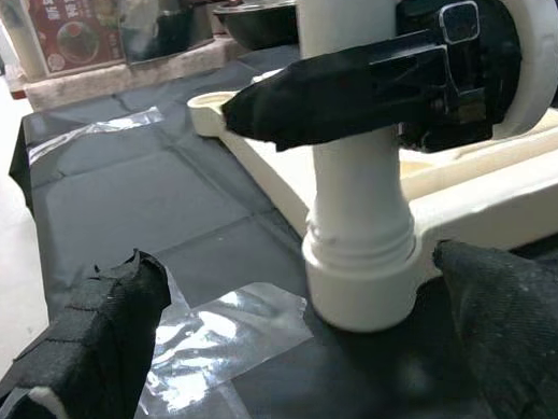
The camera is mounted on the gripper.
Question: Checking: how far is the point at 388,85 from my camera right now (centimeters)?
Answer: ~13.3 centimeters

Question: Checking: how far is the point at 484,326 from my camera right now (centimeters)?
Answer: ~8.1 centimeters

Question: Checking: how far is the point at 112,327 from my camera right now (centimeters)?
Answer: ~7.2 centimeters

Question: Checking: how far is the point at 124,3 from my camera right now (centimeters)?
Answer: ~98.4 centimeters

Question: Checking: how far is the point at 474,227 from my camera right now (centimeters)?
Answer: ~19.6 centimeters

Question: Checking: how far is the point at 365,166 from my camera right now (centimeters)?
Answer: ~16.5 centimeters

